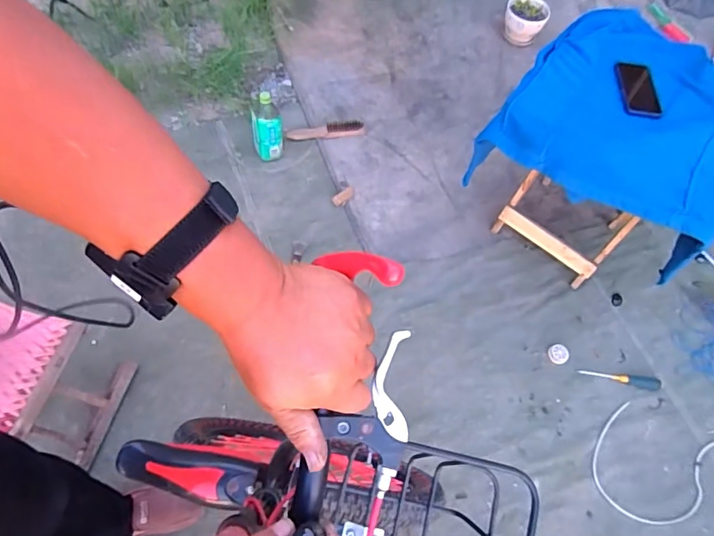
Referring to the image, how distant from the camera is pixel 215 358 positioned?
4.112ft

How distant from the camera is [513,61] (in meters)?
1.817

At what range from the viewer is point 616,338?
1332 millimetres

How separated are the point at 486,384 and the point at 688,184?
0.632 m

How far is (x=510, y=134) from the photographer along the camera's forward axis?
1.036m

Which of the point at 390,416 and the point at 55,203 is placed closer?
the point at 55,203

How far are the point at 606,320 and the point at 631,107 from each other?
1.897 feet

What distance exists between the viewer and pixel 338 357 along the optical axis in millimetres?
333

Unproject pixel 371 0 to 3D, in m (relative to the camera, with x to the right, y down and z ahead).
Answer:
(0.058, -1.031, 1.955)

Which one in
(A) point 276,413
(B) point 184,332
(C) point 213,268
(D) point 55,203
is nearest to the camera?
(D) point 55,203

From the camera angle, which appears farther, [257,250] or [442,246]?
[442,246]

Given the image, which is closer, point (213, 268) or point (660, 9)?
point (213, 268)

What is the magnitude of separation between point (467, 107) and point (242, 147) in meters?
0.791

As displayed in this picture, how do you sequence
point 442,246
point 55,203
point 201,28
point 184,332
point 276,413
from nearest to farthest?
point 55,203
point 276,413
point 184,332
point 442,246
point 201,28

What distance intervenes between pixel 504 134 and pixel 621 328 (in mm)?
686

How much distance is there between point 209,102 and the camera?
1704mm

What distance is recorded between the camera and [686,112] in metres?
1.043

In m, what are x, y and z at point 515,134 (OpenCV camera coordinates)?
(0.328, -0.275, 1.033)

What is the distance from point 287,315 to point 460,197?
1.305m

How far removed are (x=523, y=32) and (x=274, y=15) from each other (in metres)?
0.879

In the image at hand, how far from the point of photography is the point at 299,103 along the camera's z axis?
5.697 ft

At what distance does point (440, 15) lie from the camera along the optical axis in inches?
76.03

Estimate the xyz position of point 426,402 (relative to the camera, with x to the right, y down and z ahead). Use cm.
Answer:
(17.5, 34.0, 122.8)
